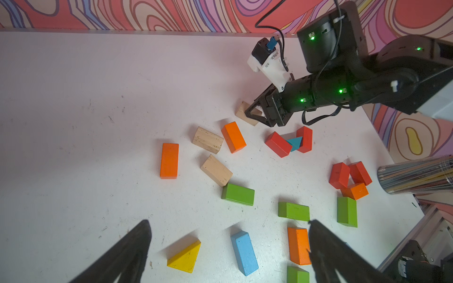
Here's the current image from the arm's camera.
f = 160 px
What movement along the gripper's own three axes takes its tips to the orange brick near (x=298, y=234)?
right 5.7 inches, down 8.8 inches, forward 5.7 inches
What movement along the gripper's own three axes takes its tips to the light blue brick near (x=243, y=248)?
right 1.1 inches, down 8.1 inches, forward 4.3 inches
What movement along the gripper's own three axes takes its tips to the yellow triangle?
left 2.8 inches, down 7.5 inches, forward 3.2 inches
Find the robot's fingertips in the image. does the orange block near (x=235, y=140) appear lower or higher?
higher
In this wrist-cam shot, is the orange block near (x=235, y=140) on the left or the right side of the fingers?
right
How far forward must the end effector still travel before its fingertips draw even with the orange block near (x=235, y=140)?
9.9 inches
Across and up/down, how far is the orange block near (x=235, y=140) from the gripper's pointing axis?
right 0.7 inches, down 3.0 inches
